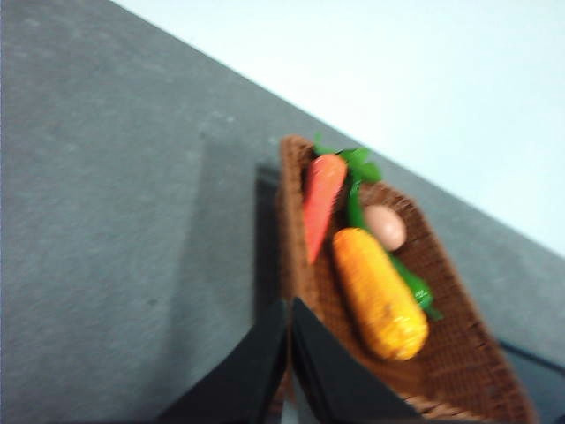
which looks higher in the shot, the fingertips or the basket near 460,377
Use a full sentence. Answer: The fingertips are higher in the shot.
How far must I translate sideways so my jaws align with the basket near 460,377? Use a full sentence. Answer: In the left-right direction, the basket near 460,377 is displaced from the claw by 5.3 in right.
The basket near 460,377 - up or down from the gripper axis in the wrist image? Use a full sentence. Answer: To point right at the basket near 460,377, the image-frame shift for the gripper is down.
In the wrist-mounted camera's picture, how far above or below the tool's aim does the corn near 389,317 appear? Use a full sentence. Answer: The up/down move of the end effector in its own frame that lines it up with the corn near 389,317 is 4.1 in down.
